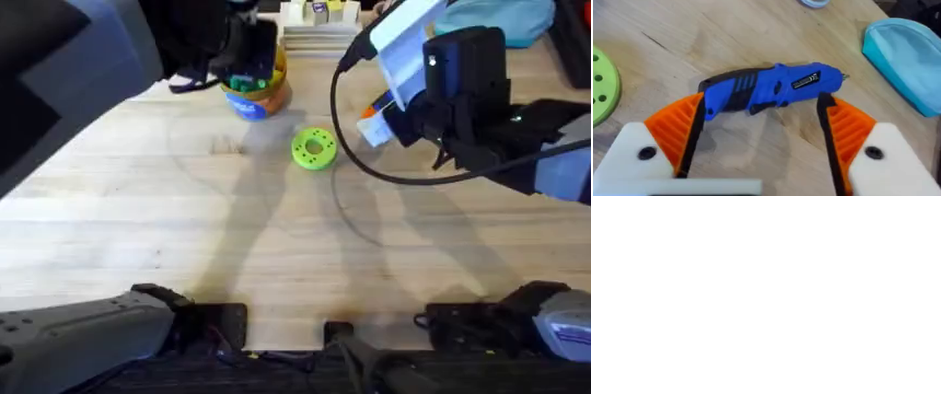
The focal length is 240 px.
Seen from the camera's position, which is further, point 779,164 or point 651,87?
point 779,164

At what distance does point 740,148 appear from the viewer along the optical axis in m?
0.289

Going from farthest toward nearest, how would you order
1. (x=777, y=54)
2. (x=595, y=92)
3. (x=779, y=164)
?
(x=777, y=54), (x=779, y=164), (x=595, y=92)

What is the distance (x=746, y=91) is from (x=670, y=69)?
0.291 feet

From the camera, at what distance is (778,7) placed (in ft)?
1.155

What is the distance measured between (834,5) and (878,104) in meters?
0.187

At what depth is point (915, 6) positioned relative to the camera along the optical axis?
220.7 cm

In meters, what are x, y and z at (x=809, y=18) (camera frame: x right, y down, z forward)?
(0.068, -0.125, 0.379)

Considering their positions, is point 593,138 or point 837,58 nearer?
point 593,138

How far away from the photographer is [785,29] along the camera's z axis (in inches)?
13.84

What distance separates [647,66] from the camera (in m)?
0.251

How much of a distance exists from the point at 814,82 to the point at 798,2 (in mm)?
148

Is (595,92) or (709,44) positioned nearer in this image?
(595,92)

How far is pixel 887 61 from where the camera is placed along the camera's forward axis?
1.346 ft

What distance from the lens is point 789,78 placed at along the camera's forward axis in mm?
285

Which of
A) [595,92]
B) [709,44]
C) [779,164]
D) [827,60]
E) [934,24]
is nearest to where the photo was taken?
[595,92]

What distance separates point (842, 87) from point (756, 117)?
16.4cm

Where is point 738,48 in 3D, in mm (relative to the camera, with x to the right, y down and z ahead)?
(-38, -63, 308)

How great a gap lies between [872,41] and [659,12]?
33.2 cm

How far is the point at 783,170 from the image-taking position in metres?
0.313

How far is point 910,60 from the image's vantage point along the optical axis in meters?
0.403

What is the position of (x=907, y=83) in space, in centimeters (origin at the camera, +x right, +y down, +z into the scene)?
(24.2, -2.6, 42.5)

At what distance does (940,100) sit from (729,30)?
38.2cm
